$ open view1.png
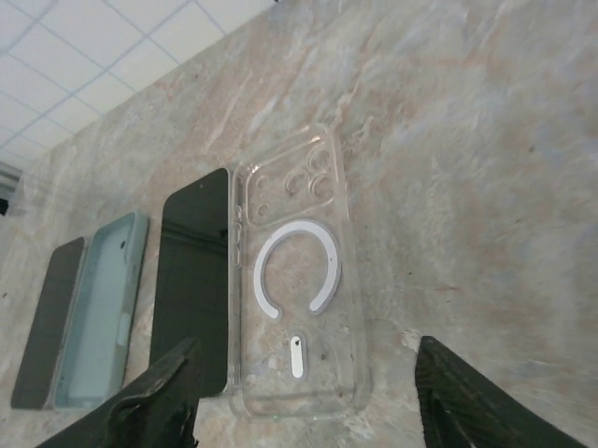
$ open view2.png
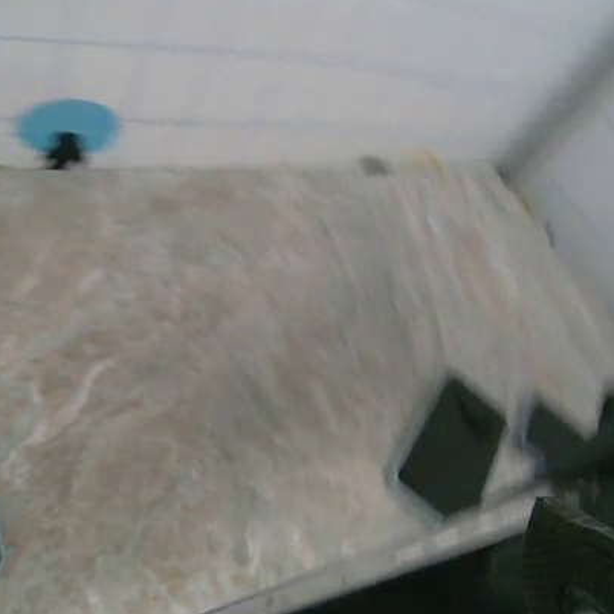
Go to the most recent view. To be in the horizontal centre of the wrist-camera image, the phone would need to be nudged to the left.
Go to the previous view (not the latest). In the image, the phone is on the left.
